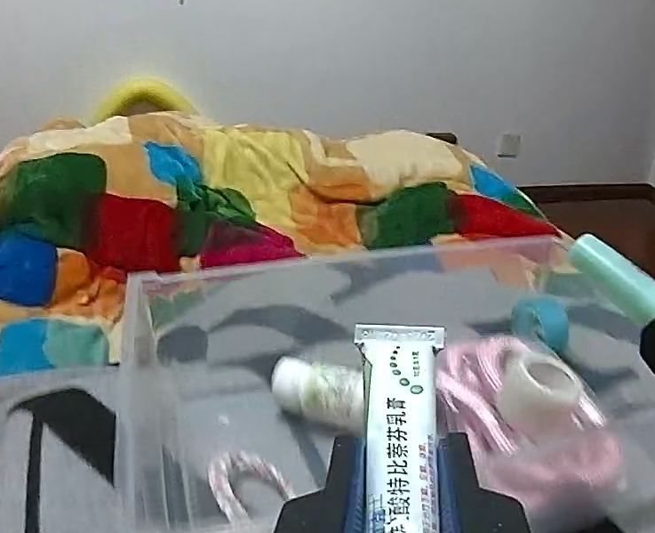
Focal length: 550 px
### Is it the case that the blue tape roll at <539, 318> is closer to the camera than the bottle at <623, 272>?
No.

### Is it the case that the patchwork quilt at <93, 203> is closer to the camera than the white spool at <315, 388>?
No.

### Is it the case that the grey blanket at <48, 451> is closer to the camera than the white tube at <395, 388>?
No.

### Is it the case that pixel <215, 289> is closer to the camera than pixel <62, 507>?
No.

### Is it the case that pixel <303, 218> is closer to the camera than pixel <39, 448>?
No.

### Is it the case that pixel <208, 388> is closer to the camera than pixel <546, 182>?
Yes.

